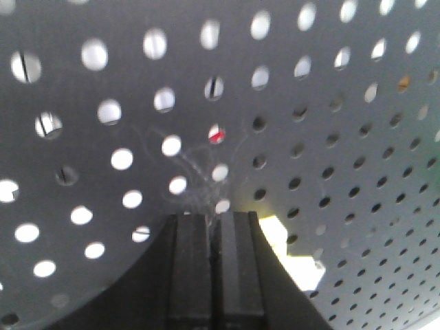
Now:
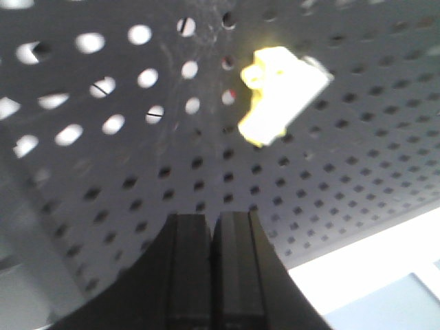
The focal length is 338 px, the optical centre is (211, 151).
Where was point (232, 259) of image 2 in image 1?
on the gripper
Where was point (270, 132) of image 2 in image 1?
hidden
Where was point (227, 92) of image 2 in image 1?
hidden
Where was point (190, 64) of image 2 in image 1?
hidden
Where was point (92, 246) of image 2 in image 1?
out of view
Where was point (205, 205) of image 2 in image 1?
out of view
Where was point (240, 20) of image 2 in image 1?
[232, 205]
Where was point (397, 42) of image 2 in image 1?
[385, 191]
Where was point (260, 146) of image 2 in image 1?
hidden
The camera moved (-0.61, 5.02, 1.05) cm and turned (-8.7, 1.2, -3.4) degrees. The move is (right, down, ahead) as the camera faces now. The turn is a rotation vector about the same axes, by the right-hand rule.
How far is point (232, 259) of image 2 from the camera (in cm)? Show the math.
Same point in image 1: it moves with the camera, so can't triangulate
Estimated depth ≈ 8.8 cm
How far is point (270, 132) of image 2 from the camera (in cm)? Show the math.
Same point in image 1: hidden, so can't triangulate
Estimated depth ≈ 14.1 cm
